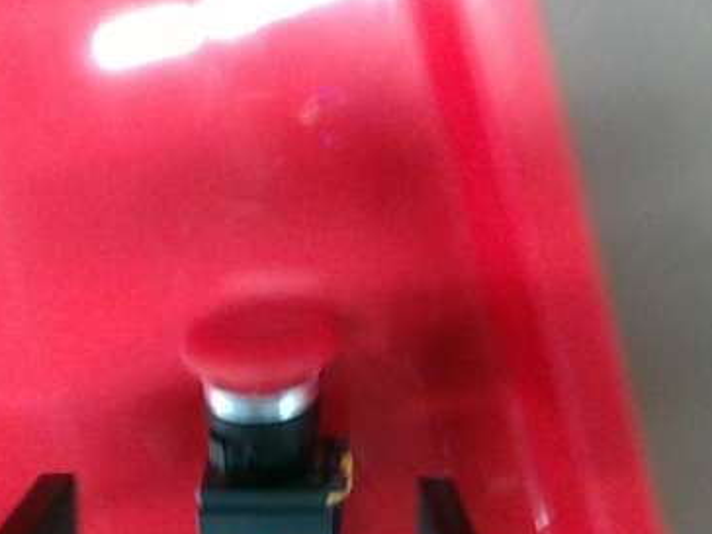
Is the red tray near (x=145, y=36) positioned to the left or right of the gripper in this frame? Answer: Left.
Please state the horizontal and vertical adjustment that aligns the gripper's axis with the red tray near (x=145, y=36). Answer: Left: 26 millimeters; up: 105 millimeters.
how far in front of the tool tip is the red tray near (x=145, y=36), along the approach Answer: 32 millimeters.
